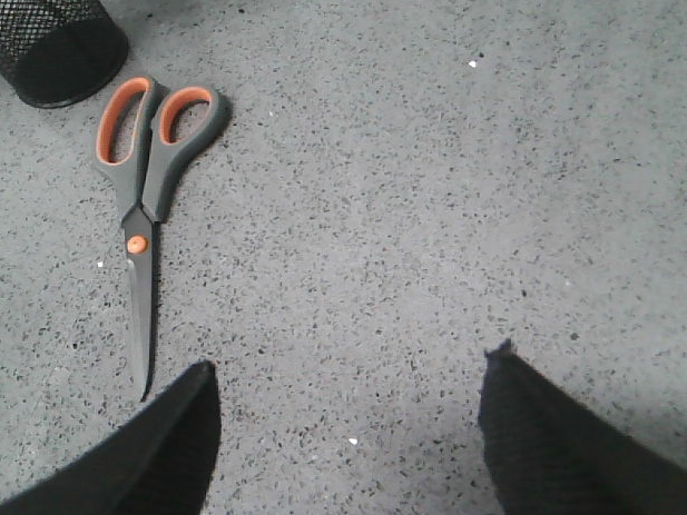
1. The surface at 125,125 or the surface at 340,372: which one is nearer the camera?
surface at 340,372
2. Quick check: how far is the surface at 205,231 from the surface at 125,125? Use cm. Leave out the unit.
10.4
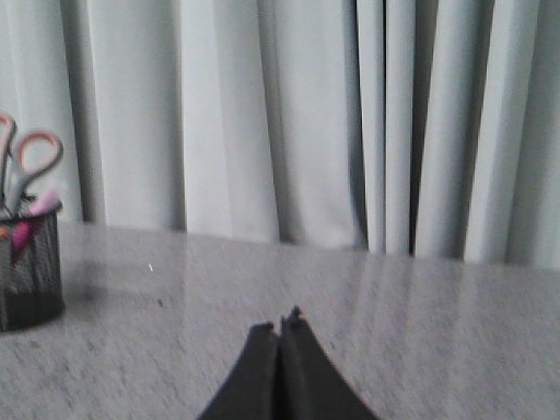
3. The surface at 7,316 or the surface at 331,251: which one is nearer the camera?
surface at 7,316
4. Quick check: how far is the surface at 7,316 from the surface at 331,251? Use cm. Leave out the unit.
36.3
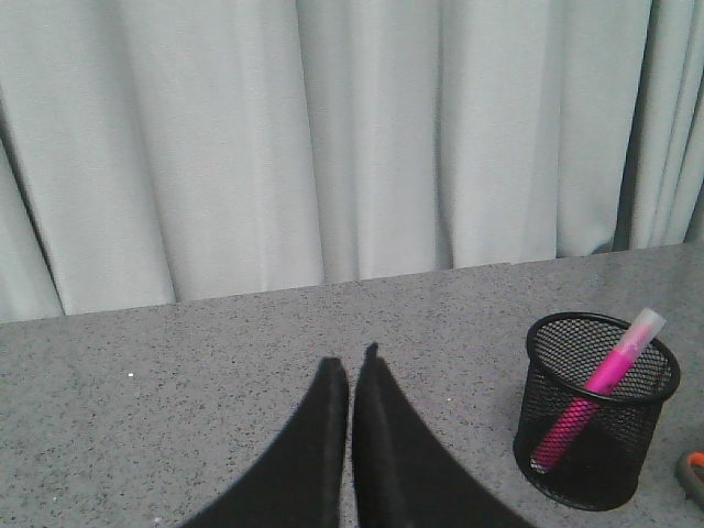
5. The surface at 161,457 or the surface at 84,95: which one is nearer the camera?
surface at 161,457
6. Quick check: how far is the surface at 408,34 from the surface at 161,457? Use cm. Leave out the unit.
41.6
